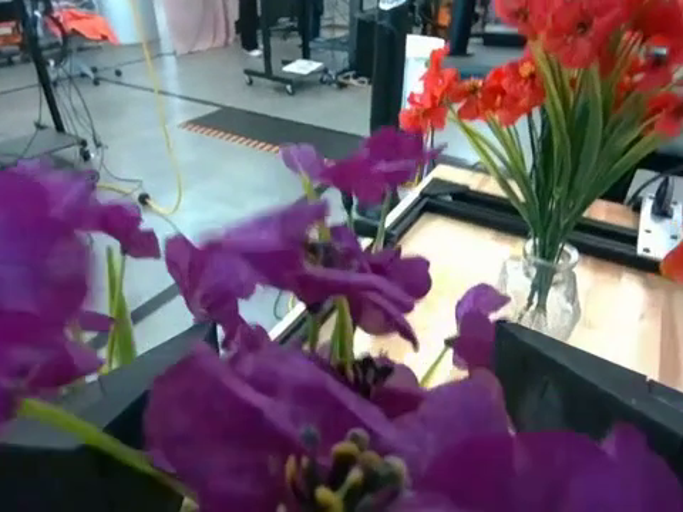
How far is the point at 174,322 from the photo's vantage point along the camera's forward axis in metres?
1.716

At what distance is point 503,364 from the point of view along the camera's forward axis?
103 millimetres

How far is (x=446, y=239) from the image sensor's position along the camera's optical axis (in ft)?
2.142

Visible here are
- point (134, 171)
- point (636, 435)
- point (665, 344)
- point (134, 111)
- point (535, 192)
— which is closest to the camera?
point (636, 435)

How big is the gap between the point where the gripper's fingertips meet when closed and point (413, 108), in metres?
0.259

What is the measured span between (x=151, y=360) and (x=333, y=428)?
0.114 ft

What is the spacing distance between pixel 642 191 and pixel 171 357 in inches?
33.98

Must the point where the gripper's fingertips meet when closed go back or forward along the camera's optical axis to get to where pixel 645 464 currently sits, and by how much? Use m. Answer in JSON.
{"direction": "back", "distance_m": 0.044}

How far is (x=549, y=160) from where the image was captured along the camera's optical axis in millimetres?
359

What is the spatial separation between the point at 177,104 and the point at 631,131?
12.757 feet

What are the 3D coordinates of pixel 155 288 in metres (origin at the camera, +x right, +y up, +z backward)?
(-0.776, -0.134, -1.879)

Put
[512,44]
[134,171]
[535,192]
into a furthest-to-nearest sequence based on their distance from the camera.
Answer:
[134,171] > [512,44] > [535,192]

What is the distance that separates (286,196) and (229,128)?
110.5 cm

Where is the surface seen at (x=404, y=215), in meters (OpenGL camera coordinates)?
(0.091, 0.059, -0.679)

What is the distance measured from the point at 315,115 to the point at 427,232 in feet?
9.958

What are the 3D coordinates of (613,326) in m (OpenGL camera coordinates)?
(0.297, -0.077, -0.516)

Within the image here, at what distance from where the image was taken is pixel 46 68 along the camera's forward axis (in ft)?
8.964

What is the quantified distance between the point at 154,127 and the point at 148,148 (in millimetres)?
387

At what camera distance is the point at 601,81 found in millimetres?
289

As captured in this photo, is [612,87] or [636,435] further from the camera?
[612,87]

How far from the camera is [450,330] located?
0.505m

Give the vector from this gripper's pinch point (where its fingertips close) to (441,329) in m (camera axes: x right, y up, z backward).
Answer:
(0.104, -0.060, -0.397)

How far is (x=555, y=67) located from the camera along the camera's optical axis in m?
0.301

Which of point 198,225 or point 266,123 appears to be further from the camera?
point 266,123

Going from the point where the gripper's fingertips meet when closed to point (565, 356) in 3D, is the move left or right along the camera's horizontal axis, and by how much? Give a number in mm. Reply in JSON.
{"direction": "right", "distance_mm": 37}

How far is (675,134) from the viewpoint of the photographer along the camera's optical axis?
10.09 inches

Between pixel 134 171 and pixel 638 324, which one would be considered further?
pixel 134 171
